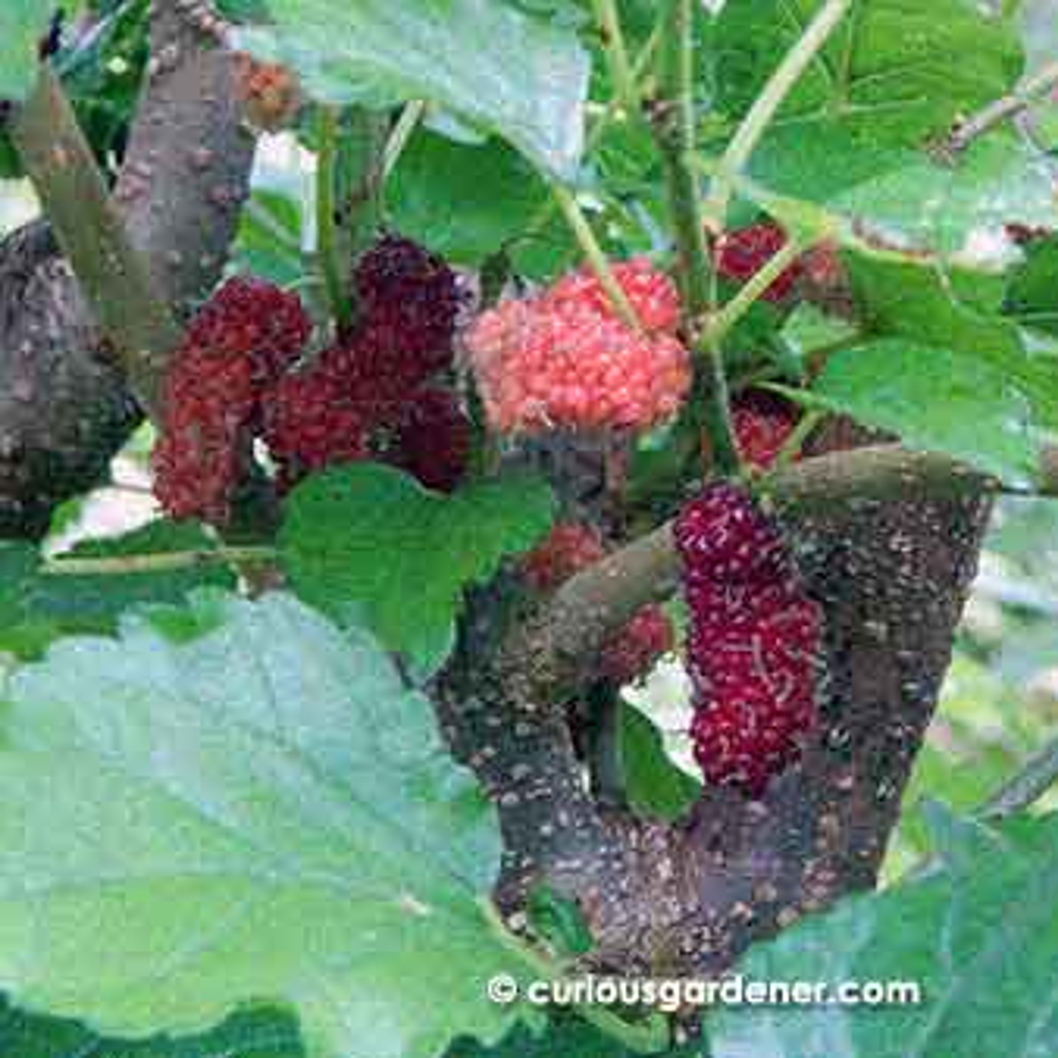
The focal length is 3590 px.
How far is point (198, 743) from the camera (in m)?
0.34
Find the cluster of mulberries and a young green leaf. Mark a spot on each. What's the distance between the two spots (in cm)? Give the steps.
Cluster of mulberries: at (314, 395), depth ≈ 39.0 cm
Young green leaf: at (405, 552), depth ≈ 38.7 cm
Difference in the image plane ≈ 2.0 cm
Depth difference = 39.0 − 38.7 = 0.3 cm
Straight-line distance = √(difference in the image plane² + depth difference²) = √(2.0² + 0.3²) = 2.0 cm
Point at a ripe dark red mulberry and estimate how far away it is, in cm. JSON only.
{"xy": [746, 640], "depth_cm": 35.6}
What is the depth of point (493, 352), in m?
0.36
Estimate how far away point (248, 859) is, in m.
0.33
